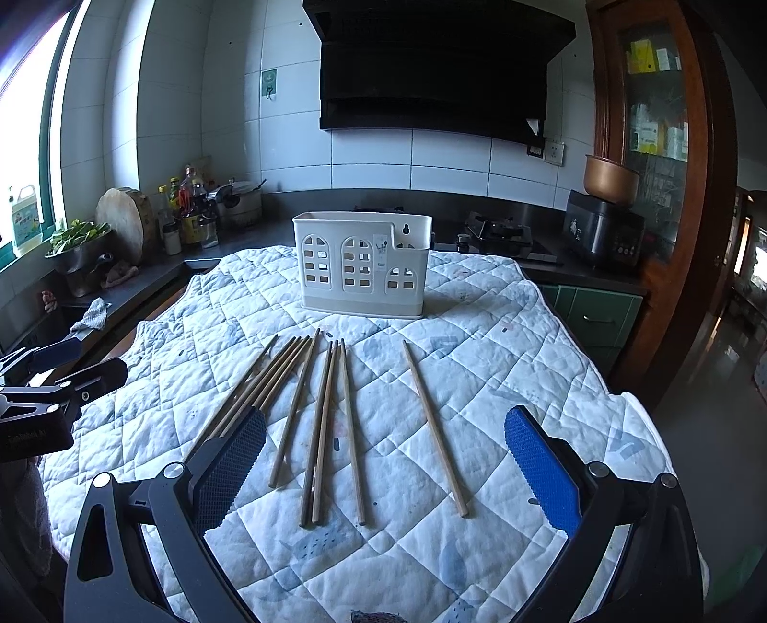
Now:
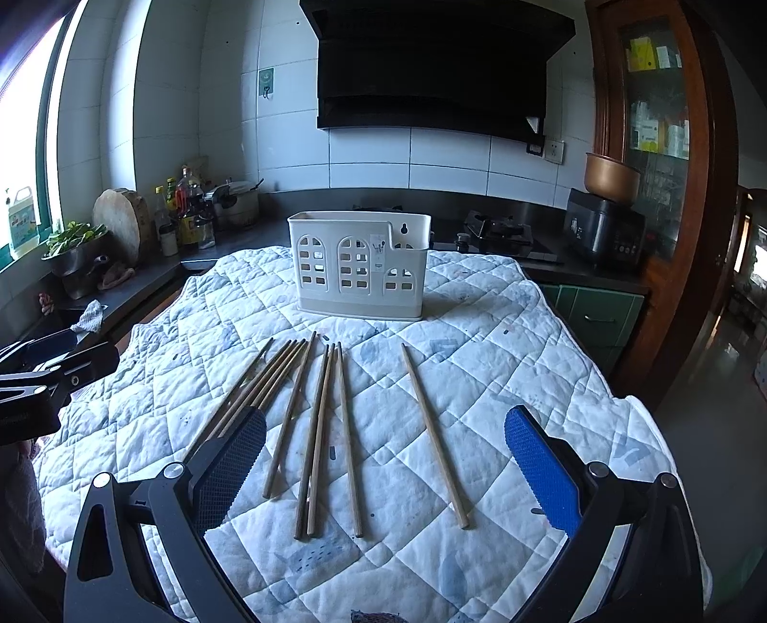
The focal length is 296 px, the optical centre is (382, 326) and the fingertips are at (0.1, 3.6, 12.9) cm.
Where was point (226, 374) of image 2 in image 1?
[232, 369]
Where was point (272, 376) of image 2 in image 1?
[277, 371]
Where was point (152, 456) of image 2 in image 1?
[159, 448]
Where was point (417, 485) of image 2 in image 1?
[418, 475]
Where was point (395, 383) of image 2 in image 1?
[397, 378]
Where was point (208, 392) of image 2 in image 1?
[214, 386]
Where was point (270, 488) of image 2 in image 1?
[276, 478]
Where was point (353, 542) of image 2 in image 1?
[356, 529]
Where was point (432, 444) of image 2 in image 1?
[433, 436]
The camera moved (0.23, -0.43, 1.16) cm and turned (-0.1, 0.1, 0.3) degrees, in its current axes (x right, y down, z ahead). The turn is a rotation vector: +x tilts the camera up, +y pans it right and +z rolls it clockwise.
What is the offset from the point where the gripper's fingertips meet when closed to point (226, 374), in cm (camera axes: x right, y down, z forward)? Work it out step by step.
Same point in image 1: (232, 369)
Lens distortion: too large to triangulate
Depth by eye ~ 31.9 cm
Right of the camera ~ -18.8 cm
Down from the camera ~ 5.8 cm
Offset = (right, down, depth) - fingertips = (-18.8, 5.8, 31.9) - (0.1, 3.6, 12.9) = (-18.9, 2.2, 19.0) cm
Would the fingertips close on that exact spot? no
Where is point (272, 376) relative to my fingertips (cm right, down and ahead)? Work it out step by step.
Same point in image 1: (277, 371)
Lens distortion: small
Corrected for the turn = (277, 371) rotated by (0.1, -0.1, -0.3) degrees = (277, 371)
Parallax in x = 277 - 272 = 5 px, too small to triangulate
Depth by eye ~ 31.1 cm
Right of the camera ~ -12.2 cm
Down from the camera ~ 5.6 cm
Offset = (right, down, depth) - fingertips = (-12.2, 5.6, 31.1) - (0.1, 3.6, 12.9) = (-12.3, 2.0, 18.2) cm
Would the fingertips close on that exact spot? no
